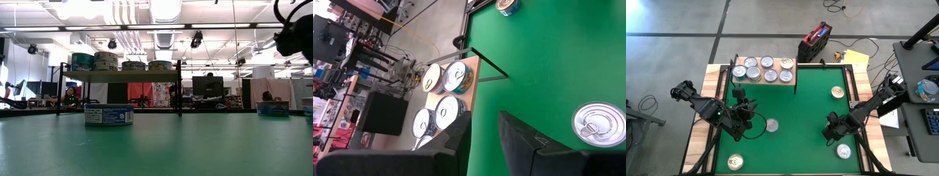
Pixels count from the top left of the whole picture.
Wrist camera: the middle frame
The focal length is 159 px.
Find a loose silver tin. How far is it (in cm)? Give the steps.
Location: (595, 124)
Endpoints: (599, 101), (599, 147)
Span in pixels = 147 - 101 = 46 px
Physical span: about 8.4 cm
Distance = focal length * physical span / span in pixels = 159 * 8.4 / 46 = 29.0 cm
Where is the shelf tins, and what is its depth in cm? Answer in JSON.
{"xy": [457, 77], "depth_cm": 38.8}
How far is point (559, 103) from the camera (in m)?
0.381
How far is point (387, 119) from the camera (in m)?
2.446
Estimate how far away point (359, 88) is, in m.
2.807
